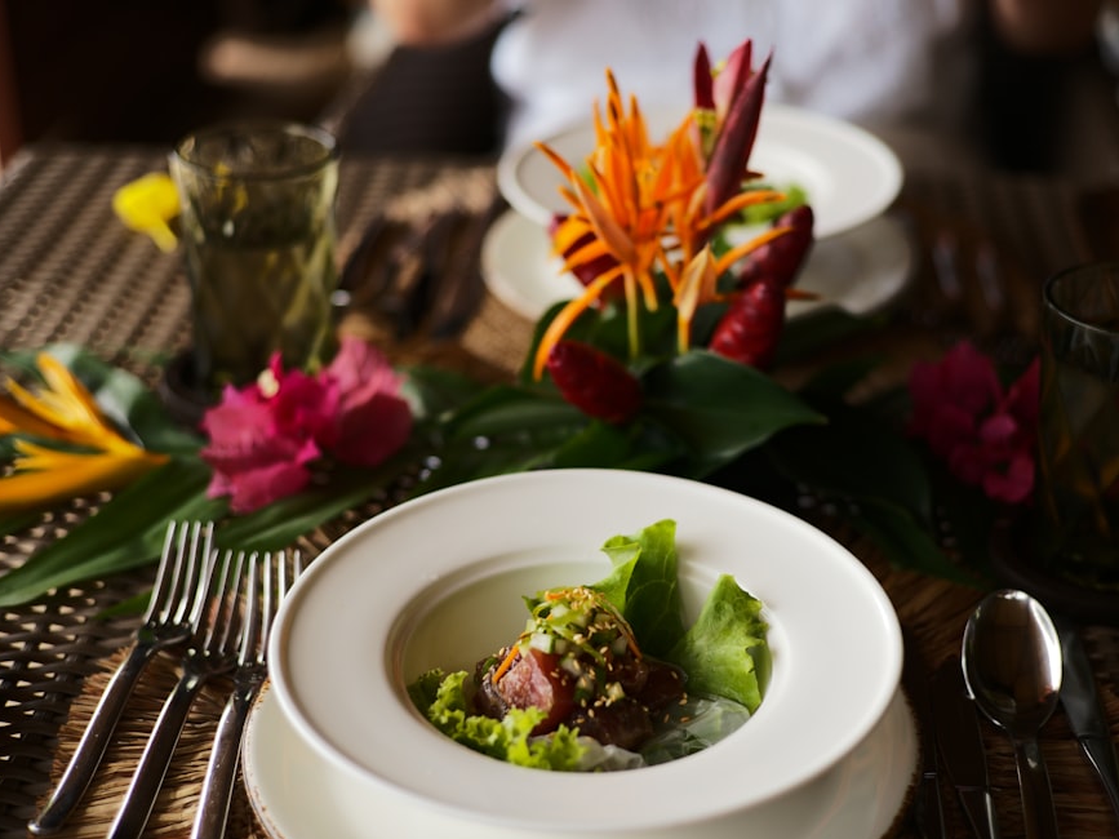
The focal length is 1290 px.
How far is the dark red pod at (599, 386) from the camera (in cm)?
87.1
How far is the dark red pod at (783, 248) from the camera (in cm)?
91.1
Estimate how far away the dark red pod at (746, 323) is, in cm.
89.8
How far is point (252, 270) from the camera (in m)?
1.029
